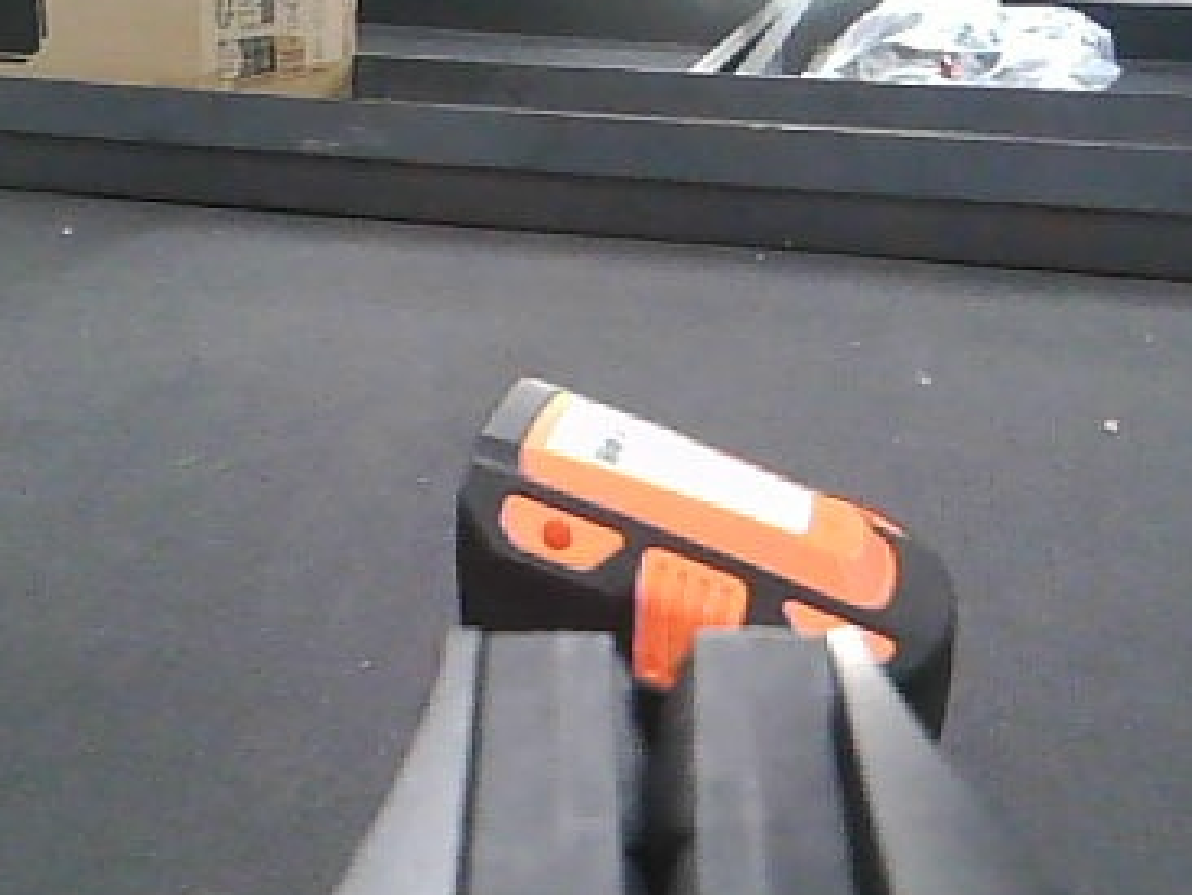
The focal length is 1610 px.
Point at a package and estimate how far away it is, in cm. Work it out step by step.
Location: (946, 30)
Opposite edges: (850, 26), (1110, 39)
Size in the image = sqrt((1110 - 850)**2 + (39 - 26)**2) = 260 px
Physical size ~ 27.4 cm
Distance = focal length * physical size / size in the image = 1610 * 27.4 / 260 = 169.7 cm
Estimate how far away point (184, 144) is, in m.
1.055
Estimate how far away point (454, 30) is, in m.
1.919
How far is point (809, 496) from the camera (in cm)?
34.5
